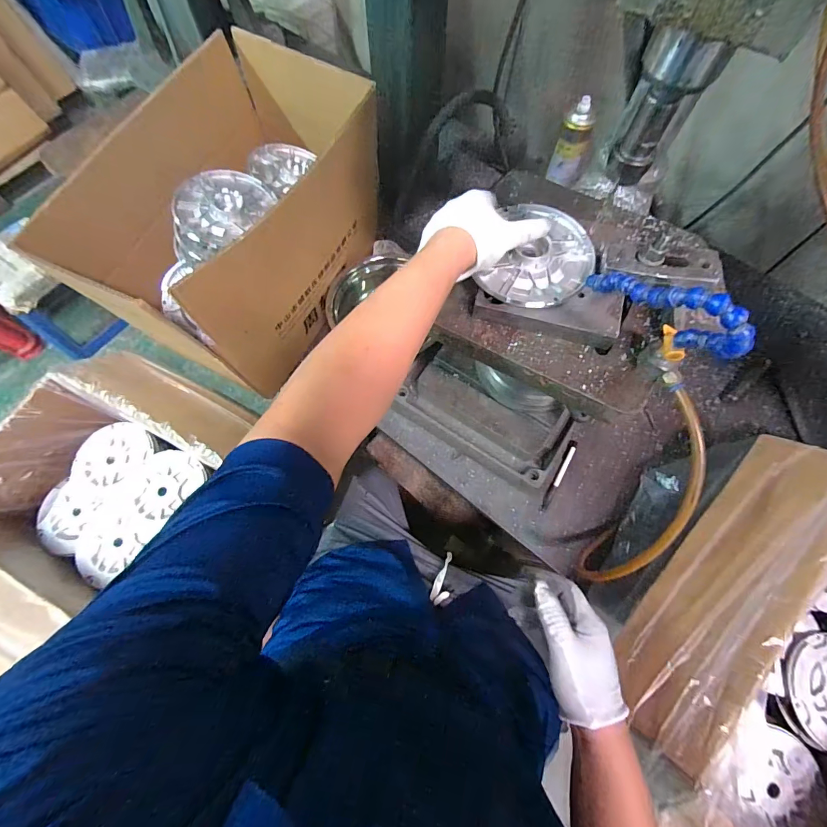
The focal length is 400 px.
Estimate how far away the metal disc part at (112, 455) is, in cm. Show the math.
Opposite edges: (71, 482), (145, 429)
True size ≈ 16.1 cm
Size in the image = √((145 − 71)² + (482 − 429)²) = 91 px
Depth = focal length × true size / size in the image = 400 × 16.1 / 91 = 70.8 cm
